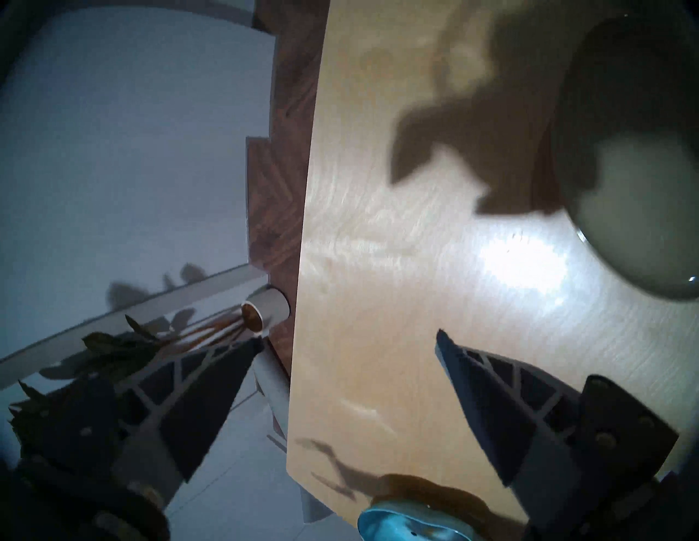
Depth reading at the spot at pixel 176,232? Answer: Around 128.7cm
Depth reading at the spot at pixel 506,219? Answer: Around 20.1cm
Depth reading at the spot at pixel 331,213? Answer: Around 29.7cm
Depth reading at the spot at pixel 129,342? Answer: Around 102.5cm
Depth reading at the spot at pixel 204,504? Answer: Around 170.7cm
